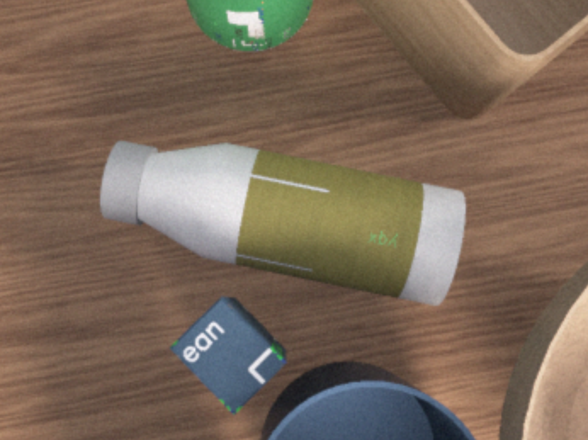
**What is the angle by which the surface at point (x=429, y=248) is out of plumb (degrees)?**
79

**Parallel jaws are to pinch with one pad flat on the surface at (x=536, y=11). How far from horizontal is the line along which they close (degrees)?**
90

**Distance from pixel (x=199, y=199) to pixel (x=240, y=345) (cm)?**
5.6

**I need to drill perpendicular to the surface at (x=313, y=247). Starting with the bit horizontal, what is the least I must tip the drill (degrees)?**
59

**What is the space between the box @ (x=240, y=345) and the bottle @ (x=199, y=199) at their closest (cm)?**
1.2

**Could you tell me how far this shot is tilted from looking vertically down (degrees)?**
7

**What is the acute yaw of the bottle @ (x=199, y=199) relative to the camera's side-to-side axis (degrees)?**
12

